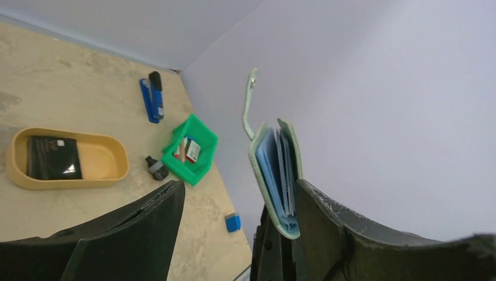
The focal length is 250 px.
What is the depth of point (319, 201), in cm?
10.4
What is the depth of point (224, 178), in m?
0.881
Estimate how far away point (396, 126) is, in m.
0.653
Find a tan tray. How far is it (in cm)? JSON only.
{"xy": [100, 149], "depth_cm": 54.1}
